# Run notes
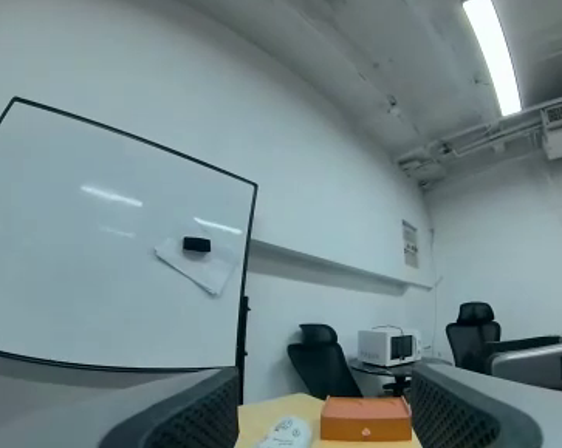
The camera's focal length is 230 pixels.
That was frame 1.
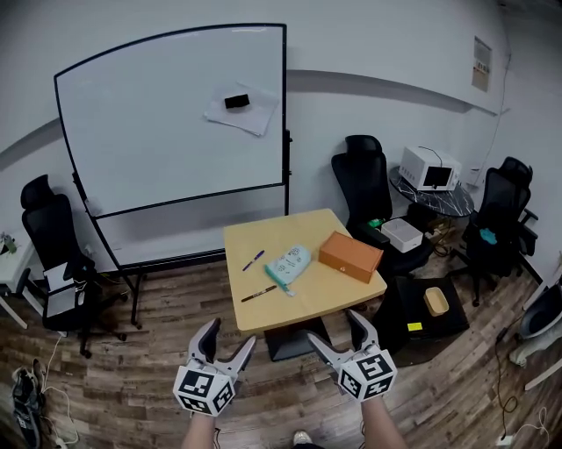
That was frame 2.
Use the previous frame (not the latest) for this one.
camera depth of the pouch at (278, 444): 38.6 centimetres
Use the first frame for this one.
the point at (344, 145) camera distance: 210.2 centimetres
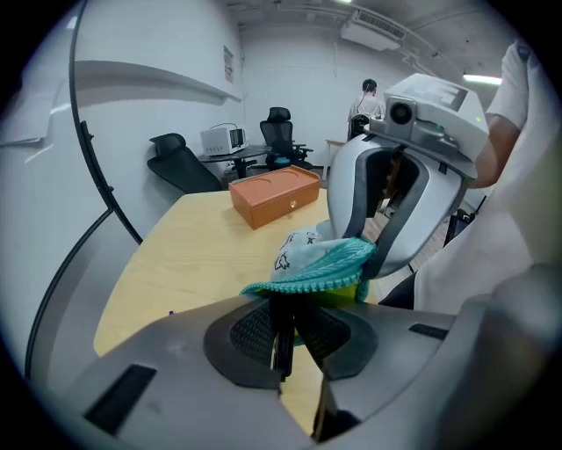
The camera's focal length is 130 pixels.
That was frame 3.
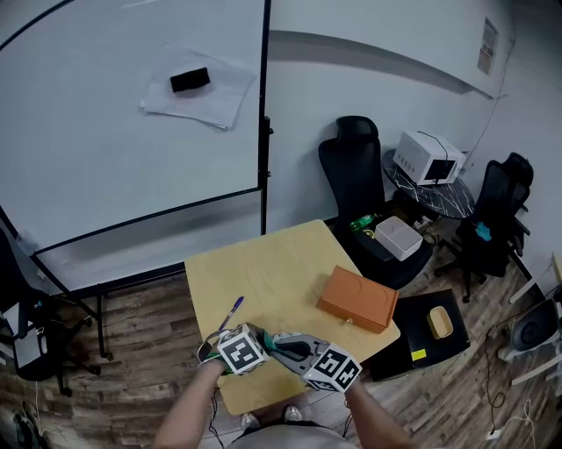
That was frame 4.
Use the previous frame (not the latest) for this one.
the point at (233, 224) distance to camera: 34.9 centimetres
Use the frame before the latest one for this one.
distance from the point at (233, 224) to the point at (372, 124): 35.1 centimetres
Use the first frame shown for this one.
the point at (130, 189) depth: 85.8 centimetres
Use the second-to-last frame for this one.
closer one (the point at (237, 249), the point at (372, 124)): the point at (372, 124)
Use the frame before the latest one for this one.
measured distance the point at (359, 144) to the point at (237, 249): 28.5 centimetres
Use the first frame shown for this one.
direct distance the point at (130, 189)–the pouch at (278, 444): 95.6 centimetres
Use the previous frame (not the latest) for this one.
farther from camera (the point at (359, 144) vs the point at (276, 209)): the point at (276, 209)
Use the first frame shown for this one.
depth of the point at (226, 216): 107.0 centimetres
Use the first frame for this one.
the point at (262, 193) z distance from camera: 141.2 centimetres
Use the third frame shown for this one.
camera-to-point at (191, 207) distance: 42.2 centimetres
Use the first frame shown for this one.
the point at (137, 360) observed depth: 70.6 centimetres
